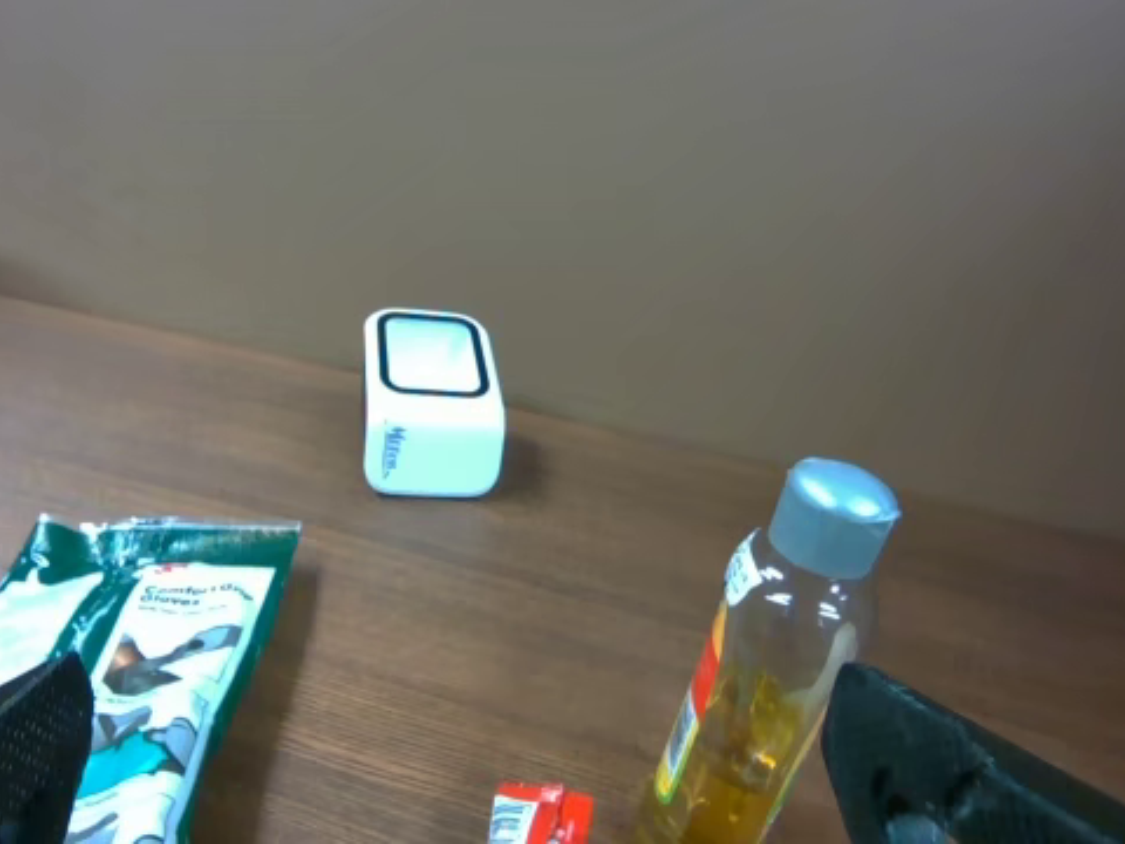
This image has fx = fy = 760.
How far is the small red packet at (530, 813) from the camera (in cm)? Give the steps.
True size ~ 3.3 cm
Endpoints: (493, 813), (591, 813)
Apparent size = 591 - 493 = 98 px
Distance = focal length * true size / apparent size = 760 * 3.3 / 98 = 25.6 cm
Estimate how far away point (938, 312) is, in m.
0.535
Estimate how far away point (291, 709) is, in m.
0.322
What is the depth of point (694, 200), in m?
0.542
